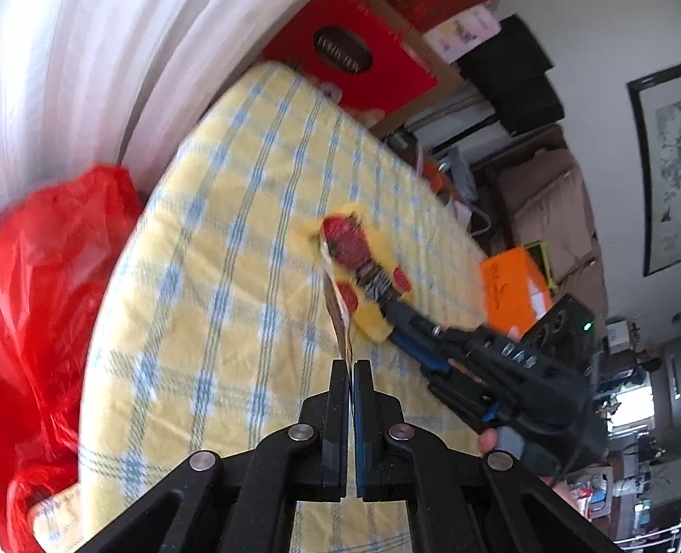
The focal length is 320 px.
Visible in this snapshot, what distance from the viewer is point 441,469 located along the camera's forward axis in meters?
0.06

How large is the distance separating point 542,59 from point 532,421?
81.3 cm

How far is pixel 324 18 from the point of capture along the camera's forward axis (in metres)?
0.38

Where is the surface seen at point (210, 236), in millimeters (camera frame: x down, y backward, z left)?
(-23, -163, 72)

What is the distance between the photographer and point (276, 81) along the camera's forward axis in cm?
24.6

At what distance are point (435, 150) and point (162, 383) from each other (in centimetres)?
111.2

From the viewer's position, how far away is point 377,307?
0.22m

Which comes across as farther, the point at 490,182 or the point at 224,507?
the point at 490,182

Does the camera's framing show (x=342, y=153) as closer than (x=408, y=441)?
No

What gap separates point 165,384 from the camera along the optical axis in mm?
121

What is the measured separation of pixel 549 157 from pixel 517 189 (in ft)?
0.64

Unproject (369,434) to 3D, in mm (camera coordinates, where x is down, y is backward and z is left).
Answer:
(42, -77, -8)

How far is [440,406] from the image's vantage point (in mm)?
255

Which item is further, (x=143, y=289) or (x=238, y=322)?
(x=238, y=322)

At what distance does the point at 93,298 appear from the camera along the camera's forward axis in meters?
0.19

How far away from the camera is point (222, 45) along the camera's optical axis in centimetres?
17.4

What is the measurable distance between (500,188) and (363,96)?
75.3 centimetres

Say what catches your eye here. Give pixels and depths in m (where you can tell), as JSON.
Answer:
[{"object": "table", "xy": [229, 205], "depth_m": 0.179}, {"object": "red plastic bag", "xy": [35, 318]}, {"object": "orange box", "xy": [516, 287], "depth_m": 0.383}, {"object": "thin snack packet", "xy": [339, 313]}]
